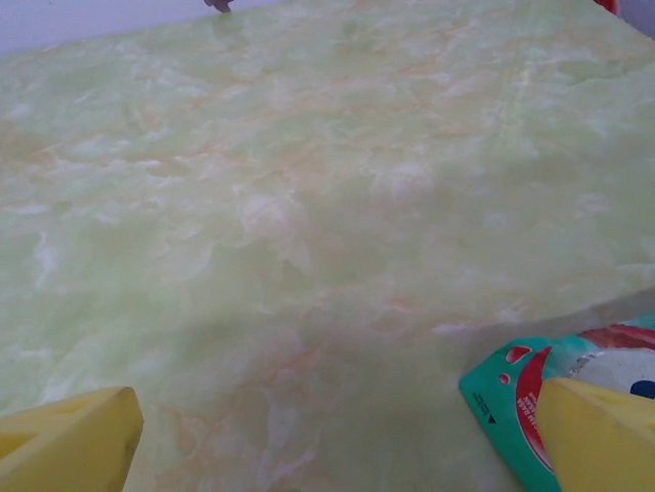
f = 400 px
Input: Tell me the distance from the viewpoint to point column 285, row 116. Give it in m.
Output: Around 0.27 m.
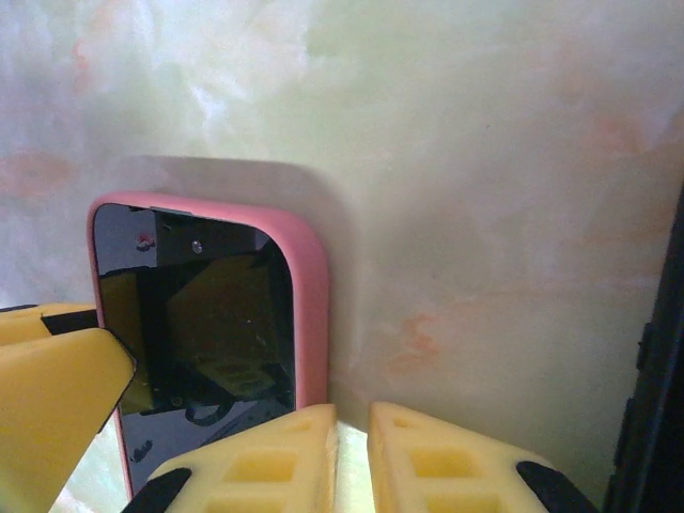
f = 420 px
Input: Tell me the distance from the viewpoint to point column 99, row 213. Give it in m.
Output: Around 0.11 m.
